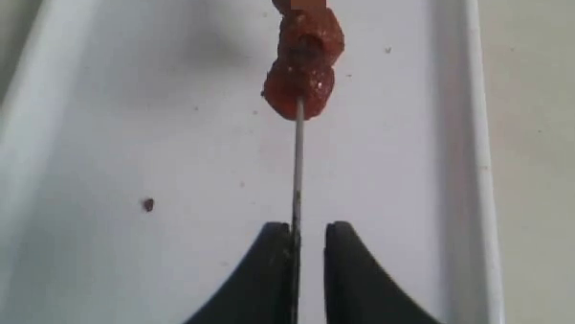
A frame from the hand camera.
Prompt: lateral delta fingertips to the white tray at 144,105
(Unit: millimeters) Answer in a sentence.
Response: I need to move sideways to line up with the white tray at 144,105, and the move is 67 mm left.

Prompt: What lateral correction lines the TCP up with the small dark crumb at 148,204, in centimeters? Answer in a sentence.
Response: Seen from the wrist camera, the small dark crumb at 148,204 is offset from the fingertips by 6.1 cm left.

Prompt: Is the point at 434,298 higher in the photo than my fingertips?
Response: No.

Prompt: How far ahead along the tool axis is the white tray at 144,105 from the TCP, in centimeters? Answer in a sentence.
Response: The white tray at 144,105 lies ahead of the gripper tips, along the gripper axis, by 8.8 cm.

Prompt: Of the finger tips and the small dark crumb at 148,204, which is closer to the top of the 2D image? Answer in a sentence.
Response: The small dark crumb at 148,204 is closer to the top edge than the finger tips.

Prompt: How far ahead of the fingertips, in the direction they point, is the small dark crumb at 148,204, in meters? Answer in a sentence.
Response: Counting only the direction the gripper points, the small dark crumb at 148,204 is ahead of the jaw tips by 0.059 m.

